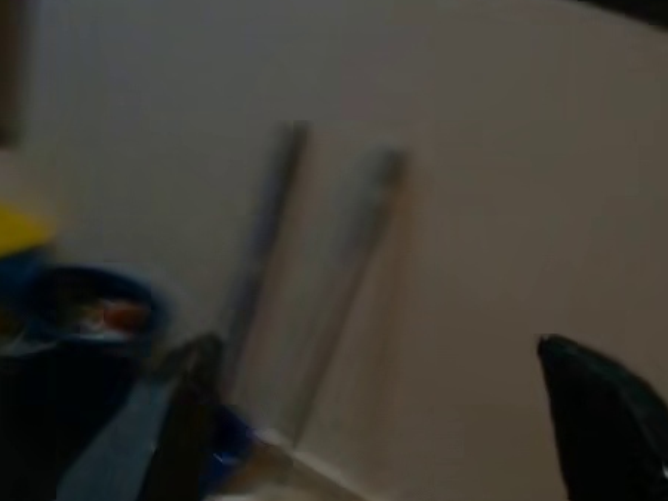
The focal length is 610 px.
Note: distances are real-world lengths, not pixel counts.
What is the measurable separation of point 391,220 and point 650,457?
90.3 centimetres

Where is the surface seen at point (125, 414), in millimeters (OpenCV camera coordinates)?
(-29, 23, 82)

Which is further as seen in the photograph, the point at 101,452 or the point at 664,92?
the point at 664,92

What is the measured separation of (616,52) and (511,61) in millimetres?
144

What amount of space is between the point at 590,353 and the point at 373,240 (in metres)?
0.898

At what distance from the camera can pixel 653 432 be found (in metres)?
0.078

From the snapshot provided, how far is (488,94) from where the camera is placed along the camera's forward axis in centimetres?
88.9

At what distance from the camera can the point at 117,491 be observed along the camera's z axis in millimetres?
72

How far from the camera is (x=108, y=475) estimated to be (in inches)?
2.88

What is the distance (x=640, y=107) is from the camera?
85.2 centimetres

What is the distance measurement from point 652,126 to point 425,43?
0.343 metres

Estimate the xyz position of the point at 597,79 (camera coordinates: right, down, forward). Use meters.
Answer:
(0.373, -0.242, 0.859)

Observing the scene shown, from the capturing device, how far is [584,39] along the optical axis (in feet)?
2.812

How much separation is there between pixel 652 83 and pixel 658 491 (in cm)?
91.3

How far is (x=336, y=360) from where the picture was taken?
1091mm

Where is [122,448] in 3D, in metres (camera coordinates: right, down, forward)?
(-0.027, 0.025, 0.077)

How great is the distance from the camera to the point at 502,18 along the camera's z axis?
2.856ft

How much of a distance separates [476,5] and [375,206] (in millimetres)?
327

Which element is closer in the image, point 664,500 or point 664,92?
point 664,500

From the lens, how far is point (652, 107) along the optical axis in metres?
0.850
